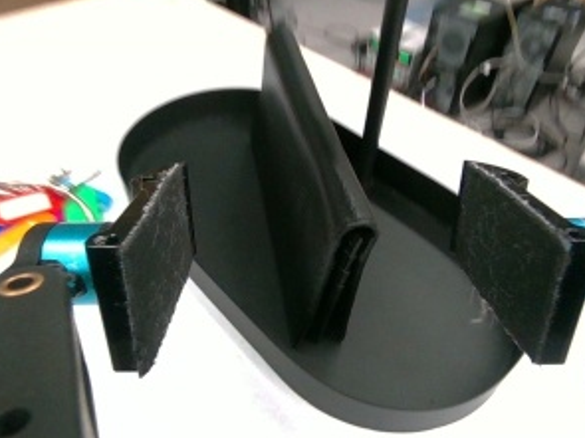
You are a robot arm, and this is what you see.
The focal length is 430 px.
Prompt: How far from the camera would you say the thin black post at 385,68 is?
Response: I'd say 24.9 cm.

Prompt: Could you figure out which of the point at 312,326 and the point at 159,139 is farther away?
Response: It's the point at 159,139.

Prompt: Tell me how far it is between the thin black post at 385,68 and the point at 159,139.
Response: Estimated: 19.0 cm.

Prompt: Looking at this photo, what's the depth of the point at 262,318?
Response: Estimated at 23.9 cm.

